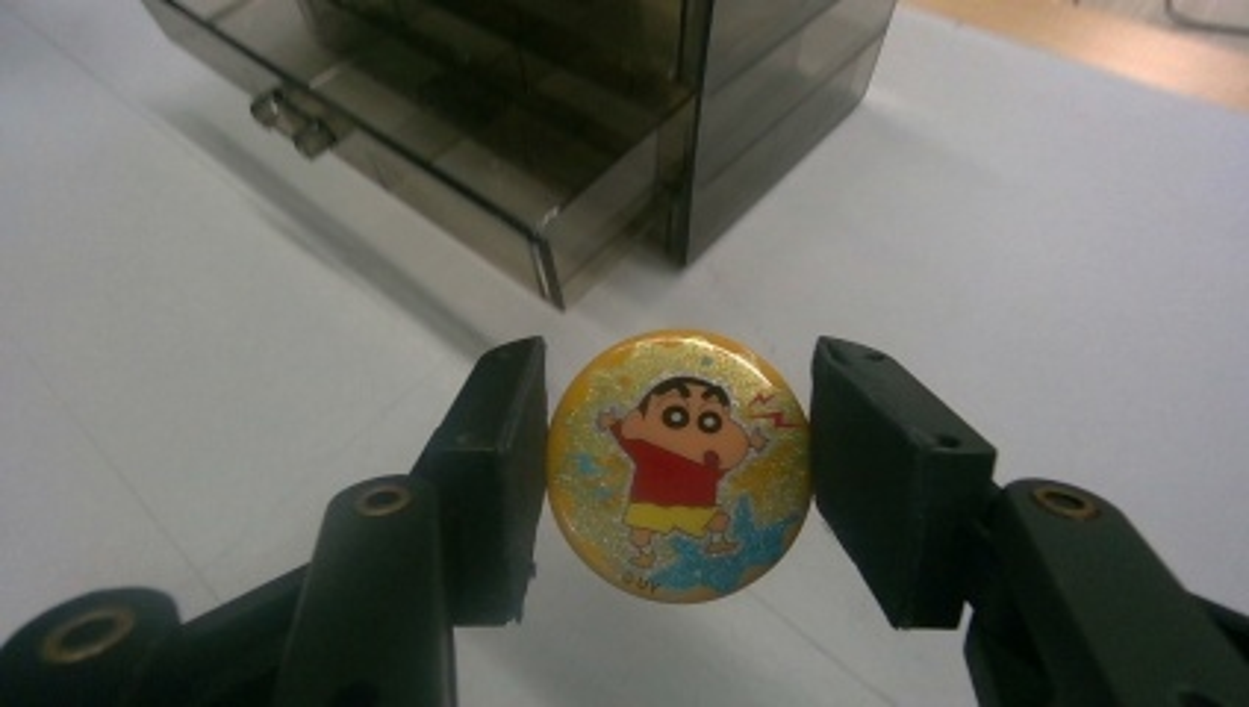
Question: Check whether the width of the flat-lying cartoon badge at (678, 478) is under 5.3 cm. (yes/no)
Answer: Yes

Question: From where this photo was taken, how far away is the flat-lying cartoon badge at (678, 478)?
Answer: 8.5 cm

